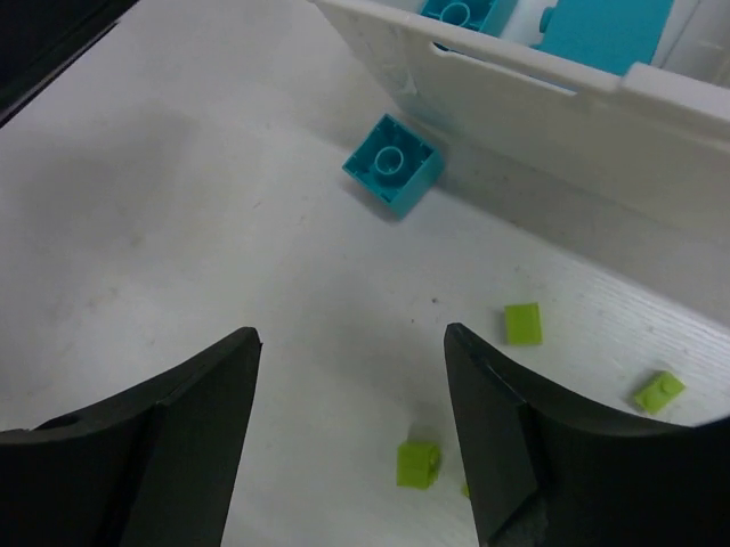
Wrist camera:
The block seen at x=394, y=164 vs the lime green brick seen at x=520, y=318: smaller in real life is the lime green brick.
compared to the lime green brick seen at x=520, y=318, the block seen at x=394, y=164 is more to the left in this shot.
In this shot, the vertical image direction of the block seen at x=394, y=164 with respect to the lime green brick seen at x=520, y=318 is up.
